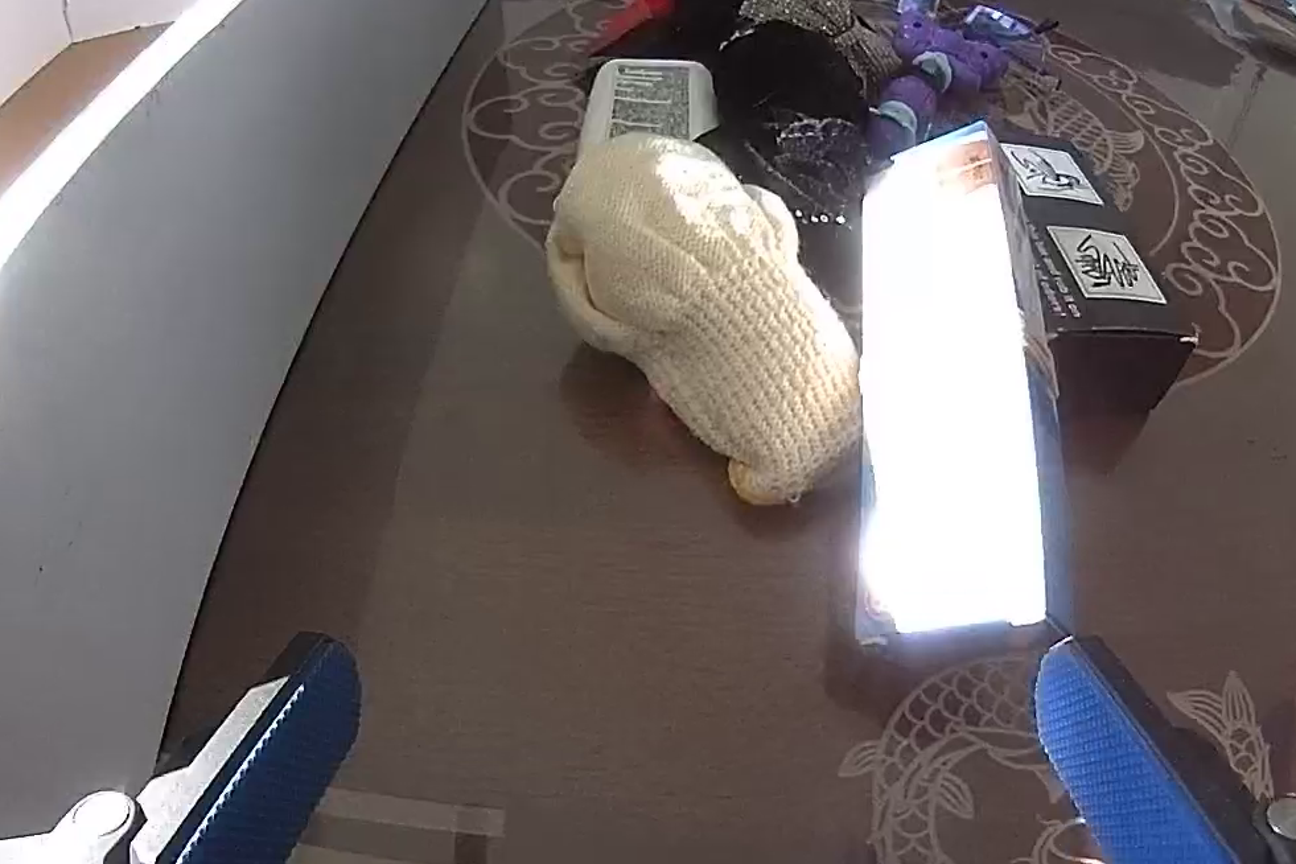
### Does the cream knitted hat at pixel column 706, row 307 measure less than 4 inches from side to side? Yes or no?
yes

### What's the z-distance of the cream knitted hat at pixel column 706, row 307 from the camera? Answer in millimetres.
about 187 millimetres

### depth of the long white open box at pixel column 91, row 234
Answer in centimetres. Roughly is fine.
about 12 centimetres

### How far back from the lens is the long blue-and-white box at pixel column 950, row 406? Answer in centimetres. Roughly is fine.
about 17 centimetres

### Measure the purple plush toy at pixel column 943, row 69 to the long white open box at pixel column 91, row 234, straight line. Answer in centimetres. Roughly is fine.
about 31 centimetres

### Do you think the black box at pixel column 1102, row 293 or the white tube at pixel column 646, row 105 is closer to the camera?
the black box

